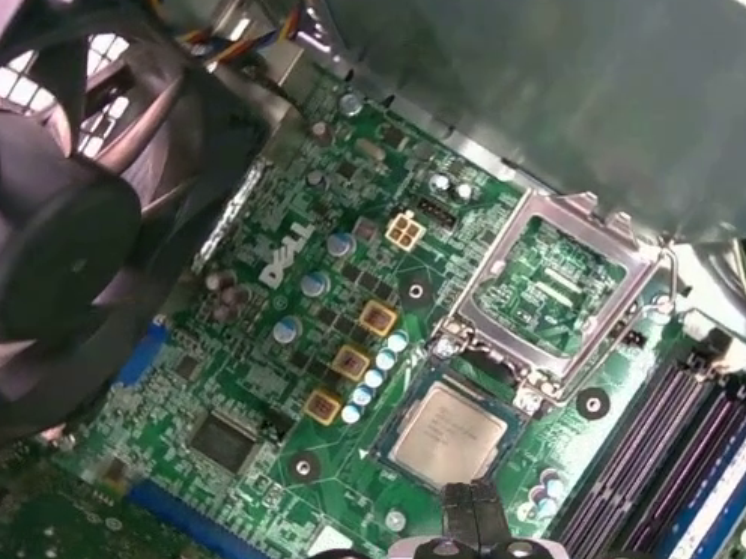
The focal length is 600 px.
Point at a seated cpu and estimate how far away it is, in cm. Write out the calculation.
Position in the image: (448, 436)
Endpoints: (406, 407), (494, 467)
Span in the image = √((494 − 406)² + (467 − 407)²) = 107 px
Physical span ≈ 3.8 cm
Distance = focal length × physical span / span in the image = 600 × 3.8 / 107 = 21.3 cm
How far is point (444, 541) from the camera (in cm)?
11.2
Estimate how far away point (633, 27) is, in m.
0.090
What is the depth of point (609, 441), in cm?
21.2
